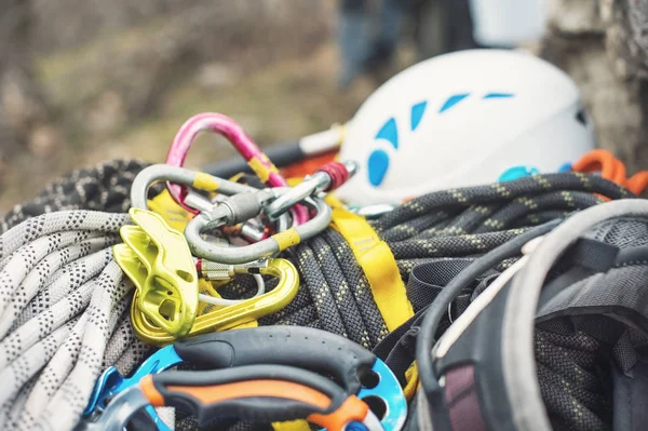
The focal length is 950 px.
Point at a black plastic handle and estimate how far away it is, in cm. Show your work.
Pixel: (282, 352)
Opposite edges: (176, 344), (375, 359)
Apparent size = sqrt((375 - 176)^2 + (359 - 344)^2) = 200 px
True size: about 11.7 cm
Distance = focal length * true size / apparent size = 950 * 11.7 / 200 = 55.6 cm
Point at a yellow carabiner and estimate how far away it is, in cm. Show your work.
Pixel: (228, 312)
Opposite edges: (137, 336), (297, 282)
Apparent size = sqrt((297 - 137)^2 + (336 - 282)^2) = 169 px
True size: about 10.4 cm
Distance = focal length * true size / apparent size = 950 * 10.4 / 169 = 58.5 cm
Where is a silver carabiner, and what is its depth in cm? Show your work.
Pixel: (200, 185)
Opposite edges: (135, 177), (287, 215)
Apparent size = sqrt((287 - 135)^2 + (215 - 177)^2) = 157 px
True size: about 10.6 cm
Distance = focal length * true size / apparent size = 950 * 10.6 / 157 = 64.1 cm
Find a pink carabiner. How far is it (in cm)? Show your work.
Pixel: (239, 145)
Opposite edges: (176, 134), (307, 211)
Apparent size = sqrt((307 - 176)^2 + (211 - 134)^2) = 152 px
True size: about 11.3 cm
Distance = focal length * true size / apparent size = 950 * 11.3 / 152 = 70.6 cm
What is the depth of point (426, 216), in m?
0.688
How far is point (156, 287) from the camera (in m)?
0.580
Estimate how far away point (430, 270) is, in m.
0.611
